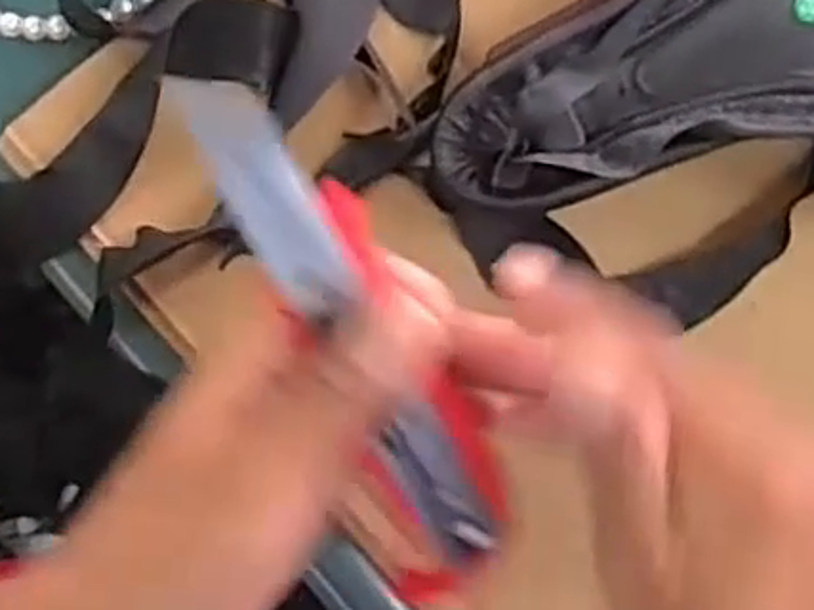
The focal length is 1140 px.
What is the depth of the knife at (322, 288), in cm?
29.3
